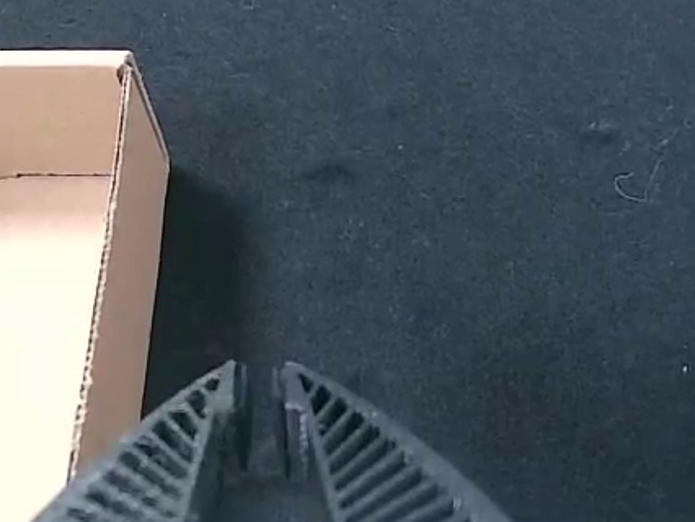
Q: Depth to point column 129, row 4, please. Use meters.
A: 0.278 meters
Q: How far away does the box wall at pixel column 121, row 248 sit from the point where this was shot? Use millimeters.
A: 188 millimeters
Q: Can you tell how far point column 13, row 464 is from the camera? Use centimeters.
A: 19.9 centimeters
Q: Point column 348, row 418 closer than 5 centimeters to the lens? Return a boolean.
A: false
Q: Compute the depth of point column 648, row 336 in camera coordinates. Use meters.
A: 0.214 meters
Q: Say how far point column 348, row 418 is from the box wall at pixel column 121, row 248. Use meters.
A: 0.095 meters
